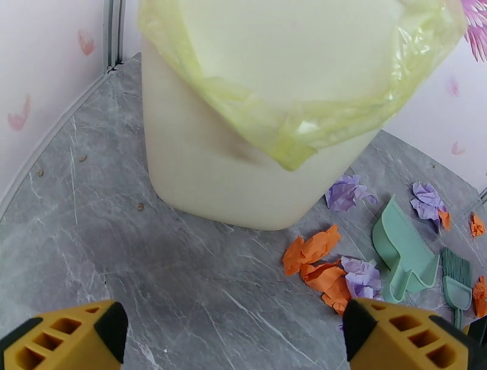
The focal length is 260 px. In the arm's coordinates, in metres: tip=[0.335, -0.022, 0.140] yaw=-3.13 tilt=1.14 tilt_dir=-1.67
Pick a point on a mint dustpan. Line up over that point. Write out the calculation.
Mint dustpan: pixel (411, 271)
Spot straight below the gripper: (201, 337)
Gap right in the image ≈ 0.251 m
Gap up in the image ≈ 0.055 m
Image right, in the arm's axes = (cos(yaw), sin(yaw)) = (cos(-3.13), sin(-3.13)) = (-1.000, -0.012)
Image up, in the arm's axes = (-sin(yaw), cos(yaw)) = (0.012, -1.000)
Move = gap right × image right + gap up × image up = 0.251 × (-1.000, -0.012) + 0.055 × (0.012, -1.000) = (-0.250, -0.058) m
Target = tip + move = (0.335, -0.022) + (-0.250, -0.058) = (0.085, -0.080) m
Length of the move = √((-0.250)² + (-0.058)²) = 0.257 m
Lined up before the move (within 0.02 m)? 0.257 ≥ 0.02, so no
